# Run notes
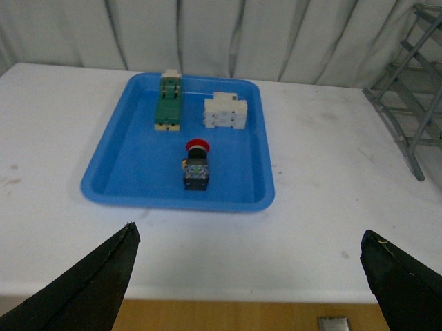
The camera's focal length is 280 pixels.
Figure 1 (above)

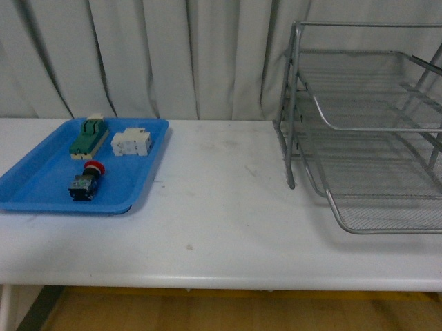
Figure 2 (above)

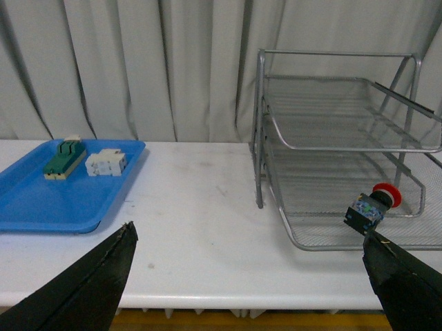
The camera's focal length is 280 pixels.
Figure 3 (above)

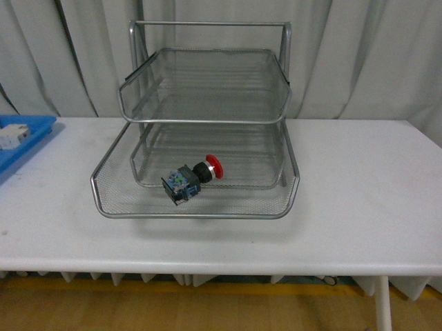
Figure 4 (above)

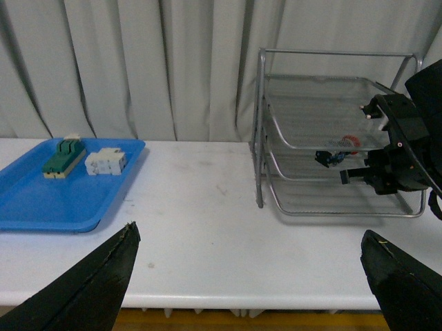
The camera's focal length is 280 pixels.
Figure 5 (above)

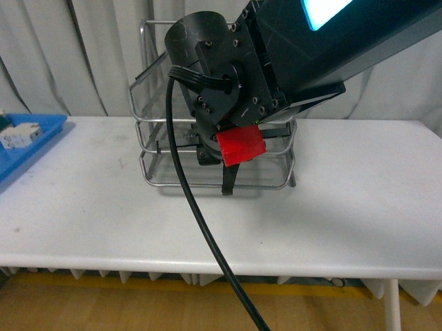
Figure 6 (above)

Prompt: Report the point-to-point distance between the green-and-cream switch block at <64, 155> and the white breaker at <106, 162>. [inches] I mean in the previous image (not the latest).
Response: Roughly 4.4 inches.

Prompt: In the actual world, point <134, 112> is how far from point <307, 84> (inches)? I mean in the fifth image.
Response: The distance is about 17.0 inches.

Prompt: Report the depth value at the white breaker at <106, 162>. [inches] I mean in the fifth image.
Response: 23.6 inches.

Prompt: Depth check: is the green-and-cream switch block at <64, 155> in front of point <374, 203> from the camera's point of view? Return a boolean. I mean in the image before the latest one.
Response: False

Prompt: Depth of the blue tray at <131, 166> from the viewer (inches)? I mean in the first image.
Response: Maybe 17.1 inches.

